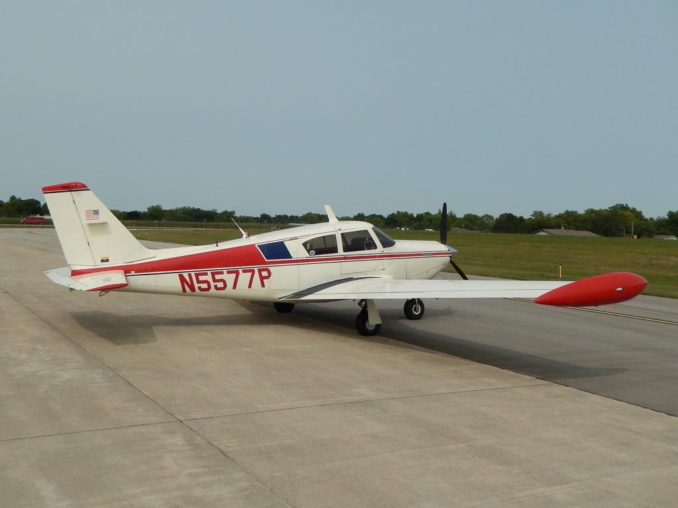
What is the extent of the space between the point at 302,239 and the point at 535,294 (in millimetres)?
4892

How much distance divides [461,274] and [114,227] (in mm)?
7720

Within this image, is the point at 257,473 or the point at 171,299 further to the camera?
the point at 171,299

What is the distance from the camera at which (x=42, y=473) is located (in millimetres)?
5492

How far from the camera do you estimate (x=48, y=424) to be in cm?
680

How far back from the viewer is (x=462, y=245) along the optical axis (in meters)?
54.3

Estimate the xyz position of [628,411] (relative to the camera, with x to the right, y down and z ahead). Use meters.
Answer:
(3.49, 1.89, 7.83)

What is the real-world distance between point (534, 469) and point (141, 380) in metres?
5.20

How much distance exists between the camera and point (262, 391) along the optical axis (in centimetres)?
827

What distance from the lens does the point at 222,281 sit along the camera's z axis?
12062 millimetres

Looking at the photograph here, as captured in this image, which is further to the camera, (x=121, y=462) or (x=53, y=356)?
(x=53, y=356)

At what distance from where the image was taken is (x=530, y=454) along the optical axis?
6.26 meters

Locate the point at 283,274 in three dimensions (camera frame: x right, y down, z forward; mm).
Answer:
(-1081, 395, 12711)

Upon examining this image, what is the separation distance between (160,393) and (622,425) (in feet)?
17.8

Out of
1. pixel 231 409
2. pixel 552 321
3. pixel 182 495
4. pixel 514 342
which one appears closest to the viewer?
pixel 182 495

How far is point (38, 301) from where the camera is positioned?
1639 centimetres

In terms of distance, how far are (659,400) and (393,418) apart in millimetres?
3647

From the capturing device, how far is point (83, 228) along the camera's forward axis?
11.4 meters

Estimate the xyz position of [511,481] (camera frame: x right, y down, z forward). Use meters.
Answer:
(1.48, 1.95, 5.56)

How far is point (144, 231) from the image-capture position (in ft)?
253

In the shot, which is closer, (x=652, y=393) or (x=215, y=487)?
(x=215, y=487)

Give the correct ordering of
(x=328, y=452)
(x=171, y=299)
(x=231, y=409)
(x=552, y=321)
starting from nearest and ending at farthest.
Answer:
1. (x=328, y=452)
2. (x=231, y=409)
3. (x=552, y=321)
4. (x=171, y=299)

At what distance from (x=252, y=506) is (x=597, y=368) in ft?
22.7
